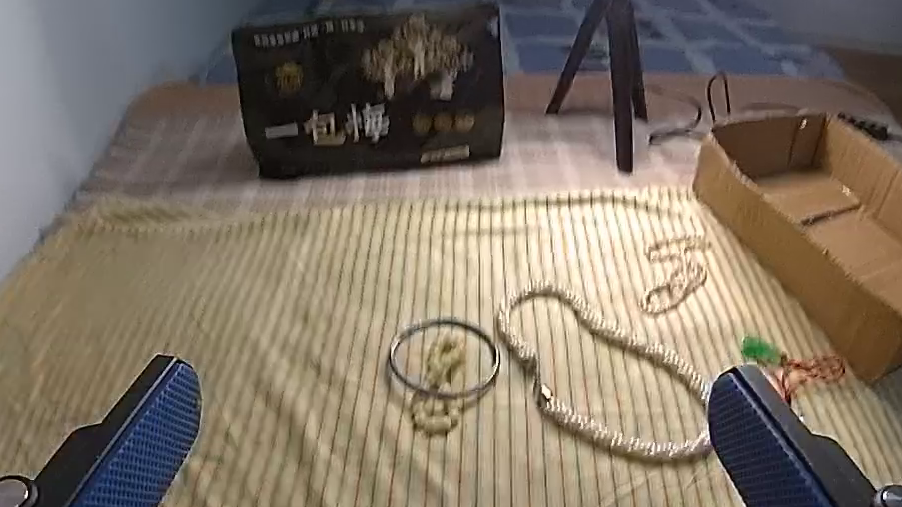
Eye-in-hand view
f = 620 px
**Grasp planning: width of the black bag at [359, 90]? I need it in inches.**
5.6

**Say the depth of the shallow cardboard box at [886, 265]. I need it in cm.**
42.1

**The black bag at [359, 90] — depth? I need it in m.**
0.536

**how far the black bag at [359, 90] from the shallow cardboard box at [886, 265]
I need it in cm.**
48.6

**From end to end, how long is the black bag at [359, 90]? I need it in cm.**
23.6

